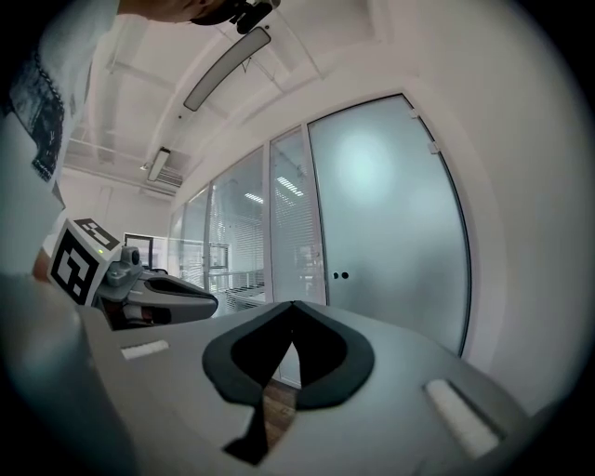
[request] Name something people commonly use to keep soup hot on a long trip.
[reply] a vacuum flask
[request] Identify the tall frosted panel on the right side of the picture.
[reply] a glass door
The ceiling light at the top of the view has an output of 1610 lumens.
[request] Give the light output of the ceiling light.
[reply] 1610 lumens
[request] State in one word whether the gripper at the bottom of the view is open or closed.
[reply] closed
[request] Compared with pixel [247, 158], is pixel [254, 270] closer to the camera? Write 1 for yes and 0 for no.
[reply] 1
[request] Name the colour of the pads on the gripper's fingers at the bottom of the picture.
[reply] black
